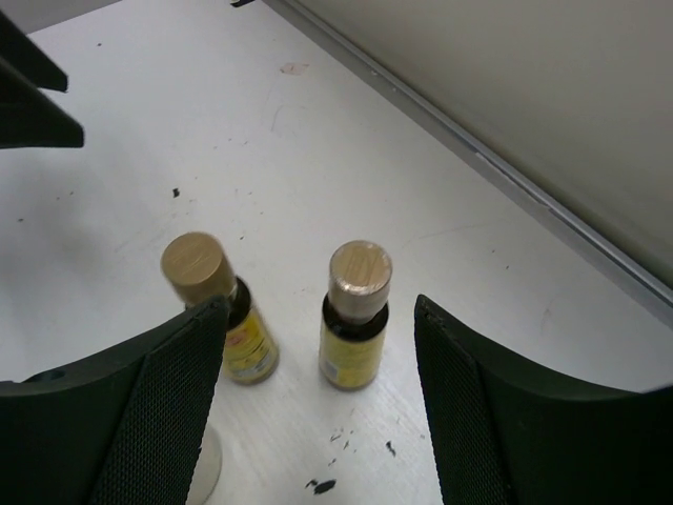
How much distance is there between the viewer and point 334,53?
50.9 centimetres

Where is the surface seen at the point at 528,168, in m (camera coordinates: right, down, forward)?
(0.198, -0.093, 0.424)

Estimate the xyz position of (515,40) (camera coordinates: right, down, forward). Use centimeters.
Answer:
(15.7, -19.1, 35.7)

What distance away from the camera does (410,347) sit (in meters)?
0.32

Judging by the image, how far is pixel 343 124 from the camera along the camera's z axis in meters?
0.44

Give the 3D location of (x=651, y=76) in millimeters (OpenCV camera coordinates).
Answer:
(226, -131, 292)

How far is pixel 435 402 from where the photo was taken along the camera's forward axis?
115 mm

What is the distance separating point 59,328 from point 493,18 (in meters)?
0.45

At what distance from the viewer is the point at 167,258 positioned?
184 mm

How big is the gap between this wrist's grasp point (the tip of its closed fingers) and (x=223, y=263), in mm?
60

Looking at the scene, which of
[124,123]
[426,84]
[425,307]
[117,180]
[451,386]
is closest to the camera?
[451,386]

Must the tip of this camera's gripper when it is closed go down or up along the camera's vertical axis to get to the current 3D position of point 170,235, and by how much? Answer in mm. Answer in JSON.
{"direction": "up", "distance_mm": 38}

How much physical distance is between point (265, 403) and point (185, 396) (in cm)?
20.3

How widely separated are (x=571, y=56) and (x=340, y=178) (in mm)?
217

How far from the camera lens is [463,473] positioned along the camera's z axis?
0.09 m

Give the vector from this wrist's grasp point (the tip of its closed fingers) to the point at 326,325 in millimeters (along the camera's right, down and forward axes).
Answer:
(1, 19, 70)

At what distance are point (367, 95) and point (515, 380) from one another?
43.7 centimetres

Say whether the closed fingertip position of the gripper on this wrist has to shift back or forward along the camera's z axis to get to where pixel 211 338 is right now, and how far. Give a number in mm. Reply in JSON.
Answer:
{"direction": "back", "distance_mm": 18}

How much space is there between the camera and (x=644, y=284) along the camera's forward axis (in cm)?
35.7

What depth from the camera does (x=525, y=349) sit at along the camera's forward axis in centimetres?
31.9

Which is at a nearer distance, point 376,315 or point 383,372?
point 376,315

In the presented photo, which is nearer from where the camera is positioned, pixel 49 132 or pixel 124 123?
pixel 49 132

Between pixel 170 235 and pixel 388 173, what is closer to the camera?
pixel 170 235

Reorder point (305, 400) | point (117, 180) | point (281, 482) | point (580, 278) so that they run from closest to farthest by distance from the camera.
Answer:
1. point (281, 482)
2. point (305, 400)
3. point (580, 278)
4. point (117, 180)

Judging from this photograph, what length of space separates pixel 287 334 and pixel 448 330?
9.10 inches

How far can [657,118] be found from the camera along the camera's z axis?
0.996ft

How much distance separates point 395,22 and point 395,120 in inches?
4.56
